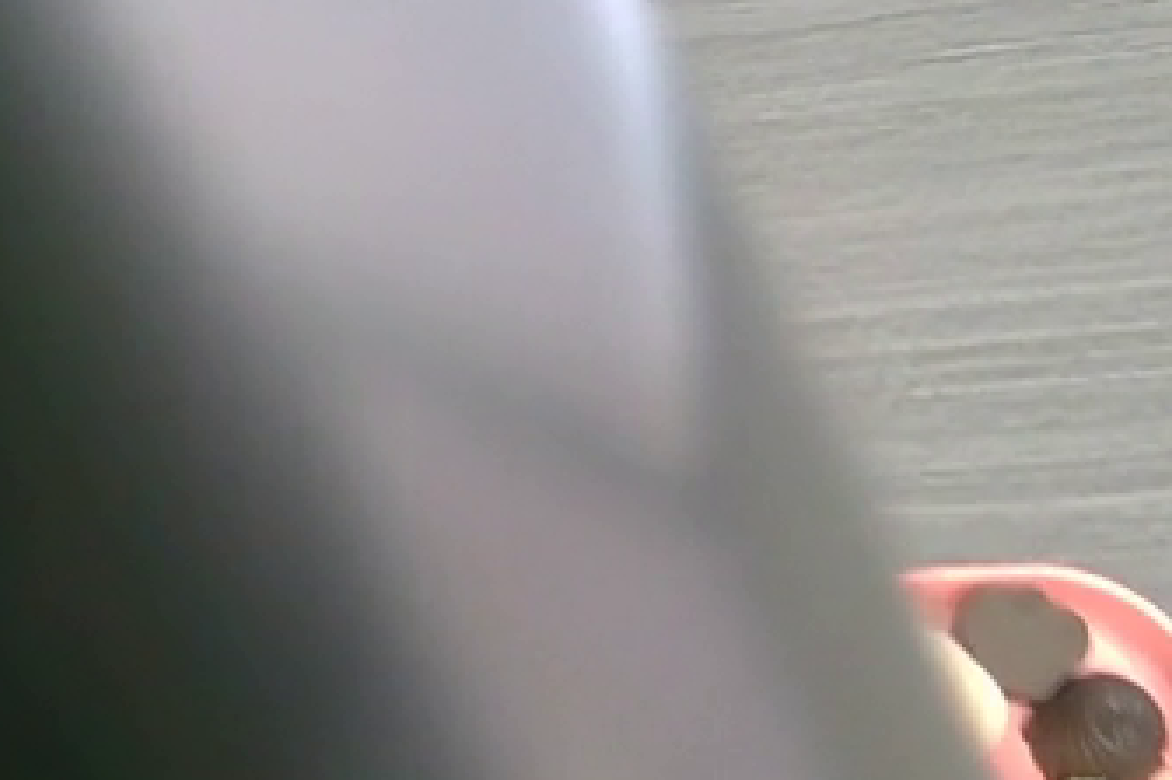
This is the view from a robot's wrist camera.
Can you tell how far the dark brown chocolate at (1026, 638) is from the camera? -> 29.6 cm
teleop here, will the dark brown chocolate at (1026, 638) fit between the pads at 6 cm open? (Y/N) -> Y
How distant is the pink tray at (1135, 638) from the dark brown chocolate at (1026, 638)? -> 2.7 cm
